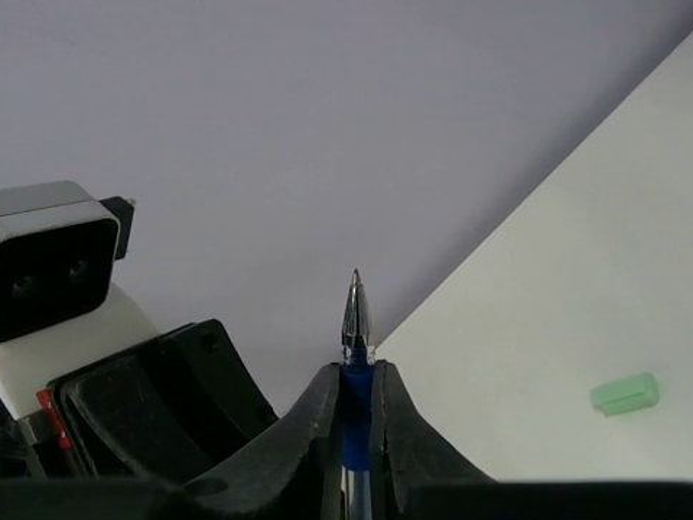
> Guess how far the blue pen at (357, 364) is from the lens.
14 centimeters, roughly.
